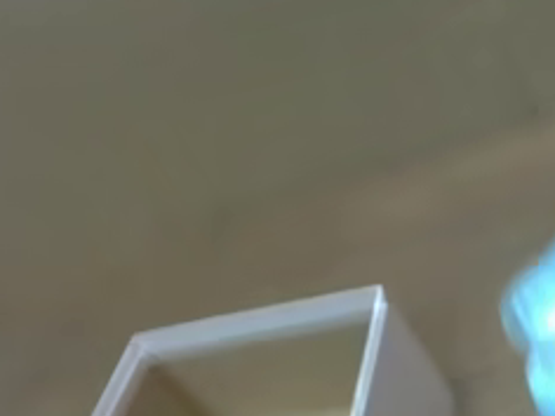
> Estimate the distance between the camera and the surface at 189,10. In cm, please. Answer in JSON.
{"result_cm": 64.8}
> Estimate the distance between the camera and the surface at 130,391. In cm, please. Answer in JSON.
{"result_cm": 48.6}
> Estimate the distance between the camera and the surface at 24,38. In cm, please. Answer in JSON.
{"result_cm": 71.4}
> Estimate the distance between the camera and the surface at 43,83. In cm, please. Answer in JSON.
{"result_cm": 74.4}
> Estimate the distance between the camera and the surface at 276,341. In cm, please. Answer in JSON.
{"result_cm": 46.3}
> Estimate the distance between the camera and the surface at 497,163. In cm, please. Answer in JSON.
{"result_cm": 62.5}
